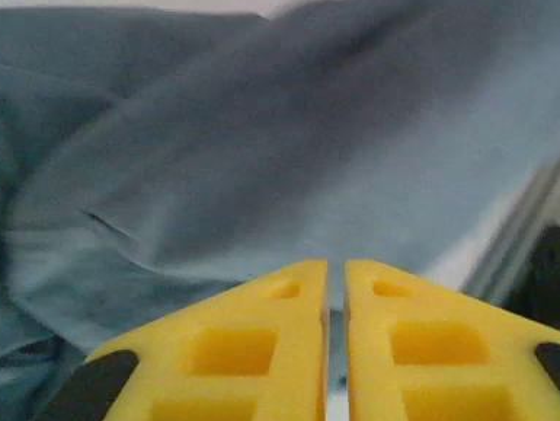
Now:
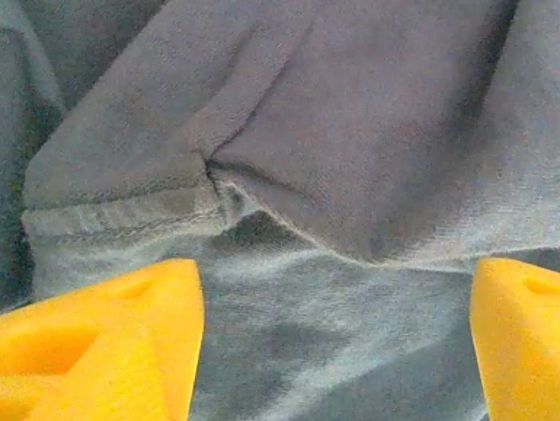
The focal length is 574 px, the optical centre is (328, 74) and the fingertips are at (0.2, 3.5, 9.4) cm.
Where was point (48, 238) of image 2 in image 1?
[18, 246]
